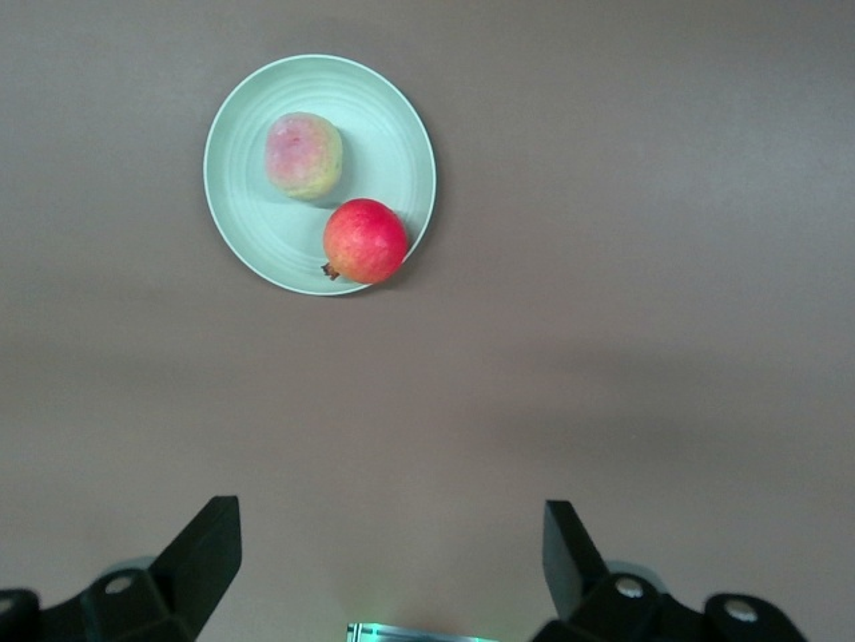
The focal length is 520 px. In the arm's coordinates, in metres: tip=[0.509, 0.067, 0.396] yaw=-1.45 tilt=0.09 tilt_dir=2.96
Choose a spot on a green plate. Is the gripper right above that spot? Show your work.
Green plate: at (274, 230)
Where the gripper would land: (427, 304)
Error right in the image ≈ -0.156 m
Error up in the image ≈ 0.079 m
Image right, in the arm's axes = (cos(yaw), sin(yaw)) = (cos(-1.45), sin(-1.45)) = (0.121, -0.993)
Image up, in the arm's axes = (-sin(yaw), cos(yaw)) = (0.993, 0.121)
Move = error right · image right + error up · image up = -0.156 · (0.121, -0.993) + 0.079 · (0.993, 0.121) = (0.060, 0.164) m
Target = tip + move = (0.509, 0.067) + (0.060, 0.164) = (0.569, 0.231) m
Distance to move = √(0.060² + 0.164²) = 0.175 m
Lined up (within 0.02 m)? 0.175 ≥ 0.02, so no
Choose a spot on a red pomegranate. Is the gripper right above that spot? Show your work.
Red pomegranate: at (364, 233)
Where the gripper would land: (427, 304)
Error right in the image ≈ -0.053 m
Error up in the image ≈ 0.077 m
Image right, in the arm's axes = (cos(yaw), sin(yaw)) = (cos(-1.45), sin(-1.45)) = (0.121, -0.993)
Image up, in the arm's axes = (-sin(yaw), cos(yaw)) = (0.993, 0.121)
Move = error right · image right + error up · image up = -0.053 · (0.121, -0.993) + 0.077 · (0.993, 0.121) = (0.070, 0.062) m
Target = tip + move = (0.509, 0.067) + (0.070, 0.062) = (0.579, 0.129) m
Distance to move = √(0.070² + 0.062²) = 0.094 m
Lined up (within 0.02 m)? 0.094 ≥ 0.02, so no
